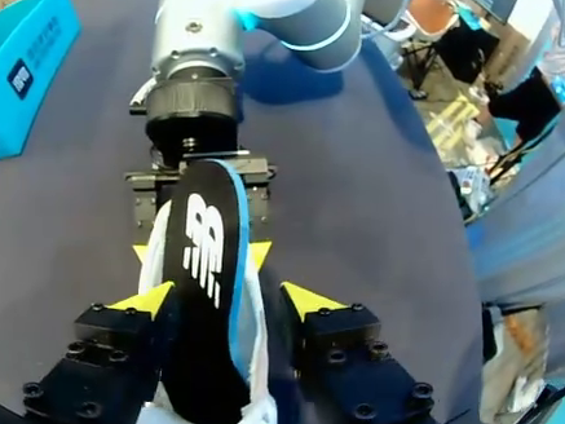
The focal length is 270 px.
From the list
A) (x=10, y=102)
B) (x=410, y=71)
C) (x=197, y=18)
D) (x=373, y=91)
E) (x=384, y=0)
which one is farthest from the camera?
(x=410, y=71)

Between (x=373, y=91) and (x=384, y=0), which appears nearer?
(x=373, y=91)

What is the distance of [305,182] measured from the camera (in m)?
0.318

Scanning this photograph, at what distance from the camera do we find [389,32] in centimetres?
108.3

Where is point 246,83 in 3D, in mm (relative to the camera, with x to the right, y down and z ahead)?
(-48, -188, 367)

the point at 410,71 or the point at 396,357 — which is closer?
the point at 396,357

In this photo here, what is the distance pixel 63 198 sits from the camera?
259 millimetres

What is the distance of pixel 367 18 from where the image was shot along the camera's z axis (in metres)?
1.082

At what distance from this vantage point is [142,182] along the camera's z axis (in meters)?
0.216

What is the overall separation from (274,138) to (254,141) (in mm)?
27

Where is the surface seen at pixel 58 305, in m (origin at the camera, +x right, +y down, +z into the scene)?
(-0.237, 0.115, 0.215)

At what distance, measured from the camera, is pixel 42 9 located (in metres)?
0.232

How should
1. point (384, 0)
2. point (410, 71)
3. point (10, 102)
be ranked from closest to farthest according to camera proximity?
point (10, 102) < point (384, 0) < point (410, 71)

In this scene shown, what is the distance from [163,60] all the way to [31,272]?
0.951ft

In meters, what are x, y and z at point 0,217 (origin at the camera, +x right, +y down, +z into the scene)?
(-0.381, 0.024, 0.226)

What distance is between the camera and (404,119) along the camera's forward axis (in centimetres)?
38.8

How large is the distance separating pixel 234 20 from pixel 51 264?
0.344 m

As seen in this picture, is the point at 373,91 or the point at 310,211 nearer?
the point at 310,211

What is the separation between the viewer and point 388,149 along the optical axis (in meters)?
0.359

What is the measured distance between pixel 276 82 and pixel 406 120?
216 mm

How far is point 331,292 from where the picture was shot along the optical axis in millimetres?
275

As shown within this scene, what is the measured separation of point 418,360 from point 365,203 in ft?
0.667

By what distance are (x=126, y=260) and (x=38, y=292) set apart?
128mm
